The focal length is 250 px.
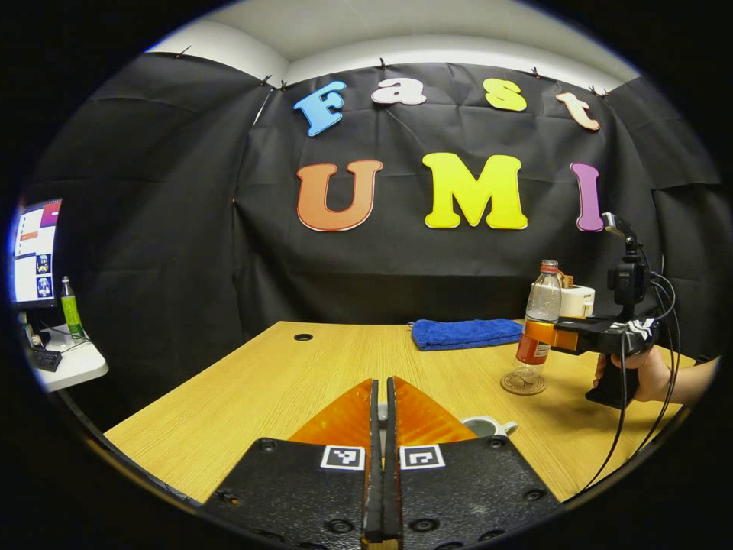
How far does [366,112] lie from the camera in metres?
0.78

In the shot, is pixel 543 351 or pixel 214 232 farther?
pixel 214 232

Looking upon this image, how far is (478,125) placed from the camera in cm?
68.0

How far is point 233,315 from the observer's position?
836 millimetres

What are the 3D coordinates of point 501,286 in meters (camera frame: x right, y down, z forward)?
(0.435, 0.039, 0.703)

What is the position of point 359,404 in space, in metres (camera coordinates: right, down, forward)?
(-0.005, 0.077, 0.112)

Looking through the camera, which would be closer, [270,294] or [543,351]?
[543,351]

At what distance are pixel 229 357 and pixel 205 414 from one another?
0.23 meters

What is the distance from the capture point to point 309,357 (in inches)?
19.95

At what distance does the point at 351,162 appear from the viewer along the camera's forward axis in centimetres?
80.6

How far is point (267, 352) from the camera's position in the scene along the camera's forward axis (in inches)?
20.65

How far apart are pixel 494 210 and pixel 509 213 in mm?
55

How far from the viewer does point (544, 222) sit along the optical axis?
64.2 cm

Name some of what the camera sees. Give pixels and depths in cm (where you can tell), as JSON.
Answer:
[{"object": "teapot", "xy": [489, 426]}, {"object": "bench", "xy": [266, 382], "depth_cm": 38.1}]

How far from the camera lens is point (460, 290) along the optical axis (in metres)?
0.73

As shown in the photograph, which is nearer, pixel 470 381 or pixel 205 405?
pixel 205 405

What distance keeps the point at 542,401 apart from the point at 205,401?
0.55 m

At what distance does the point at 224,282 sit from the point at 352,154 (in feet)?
2.35
